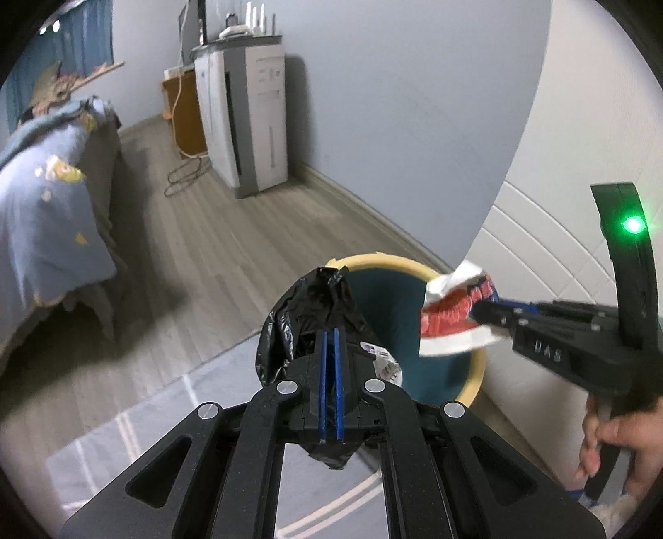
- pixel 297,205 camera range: 88 centimeters.
